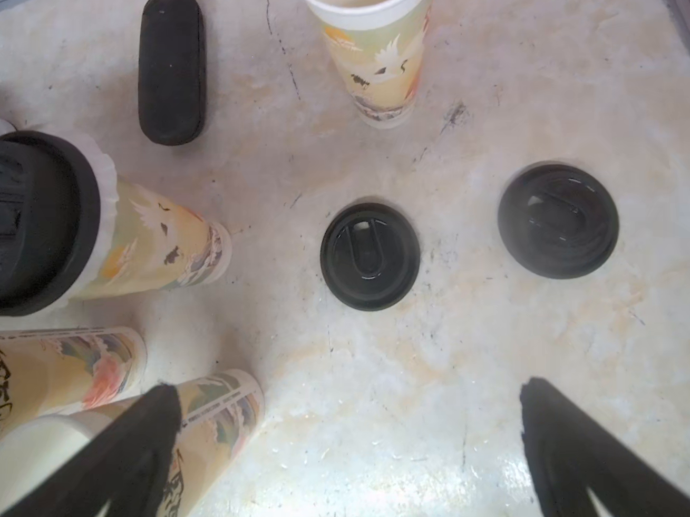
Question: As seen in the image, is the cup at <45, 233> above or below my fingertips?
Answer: Above

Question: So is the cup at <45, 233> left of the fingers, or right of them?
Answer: Left

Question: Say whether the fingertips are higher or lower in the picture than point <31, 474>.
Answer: Higher

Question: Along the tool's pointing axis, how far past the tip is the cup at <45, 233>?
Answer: 8 centimeters

